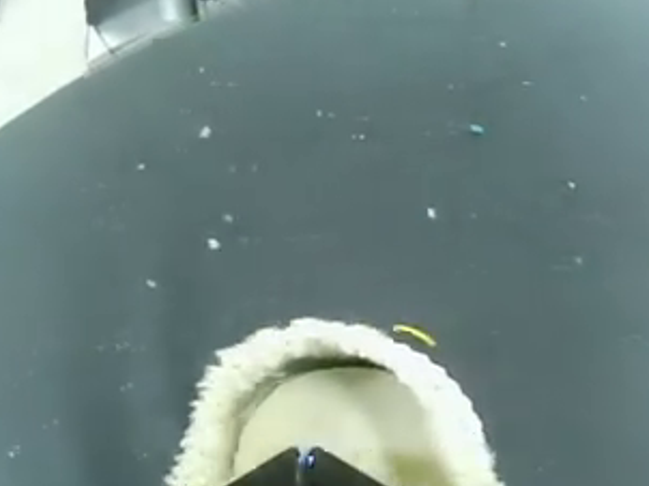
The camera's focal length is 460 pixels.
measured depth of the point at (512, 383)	12 centimetres
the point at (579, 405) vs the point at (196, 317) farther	the point at (196, 317)
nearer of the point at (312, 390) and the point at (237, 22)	the point at (312, 390)
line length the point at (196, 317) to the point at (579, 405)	13 centimetres
